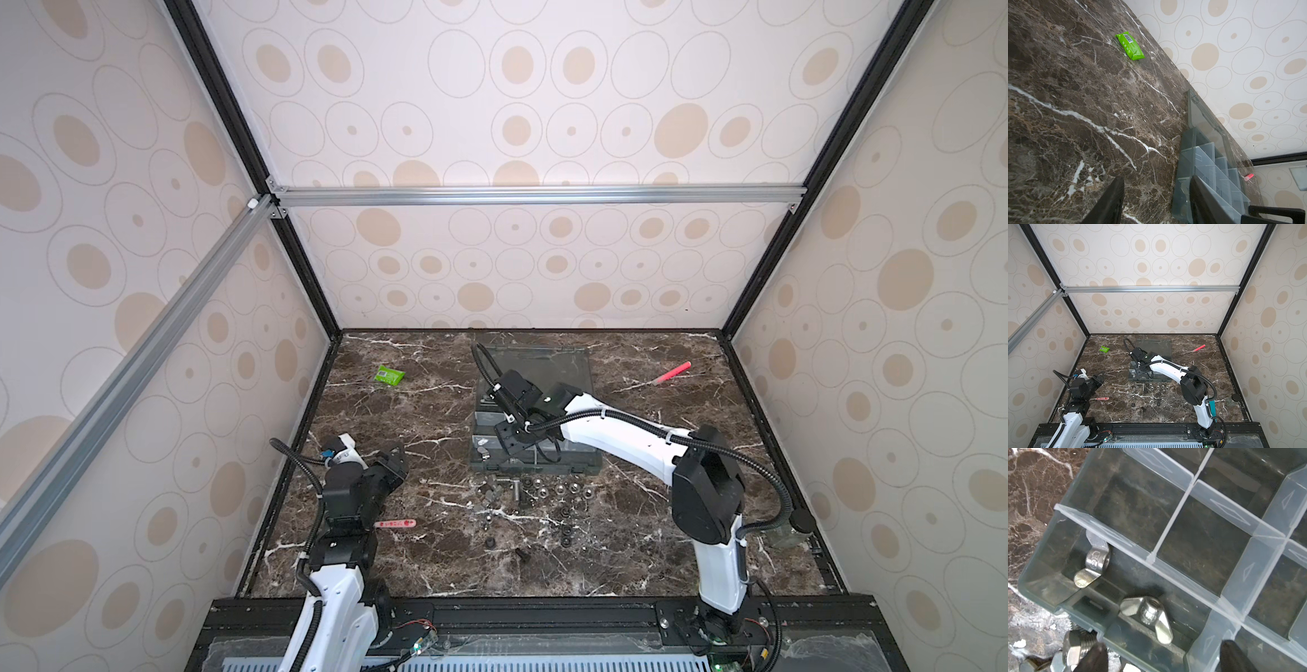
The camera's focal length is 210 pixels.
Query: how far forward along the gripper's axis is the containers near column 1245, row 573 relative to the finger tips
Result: approx. 7.3 cm
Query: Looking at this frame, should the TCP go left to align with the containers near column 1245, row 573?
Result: no
